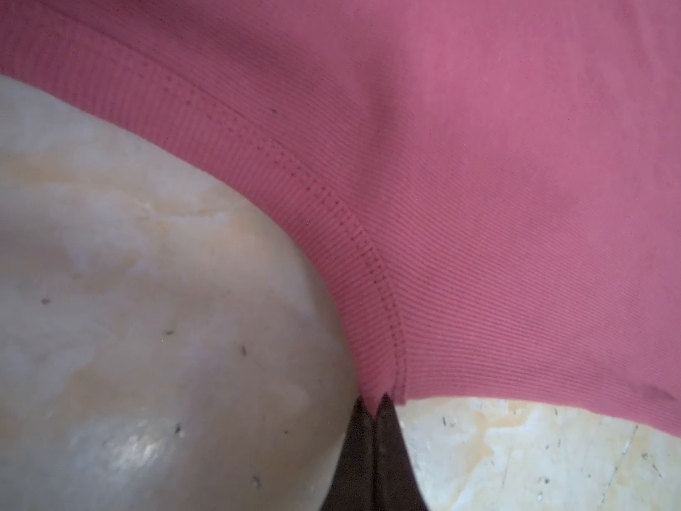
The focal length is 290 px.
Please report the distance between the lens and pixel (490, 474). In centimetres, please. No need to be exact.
11 cm, roughly.

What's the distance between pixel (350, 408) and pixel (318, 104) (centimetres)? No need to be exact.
Close to 10 cm.

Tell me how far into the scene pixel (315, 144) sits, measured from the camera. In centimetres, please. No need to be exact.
10 cm.

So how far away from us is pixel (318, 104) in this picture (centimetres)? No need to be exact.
I'd say 9 cm.

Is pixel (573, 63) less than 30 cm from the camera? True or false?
True

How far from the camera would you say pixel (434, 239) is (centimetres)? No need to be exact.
That's 10 cm.

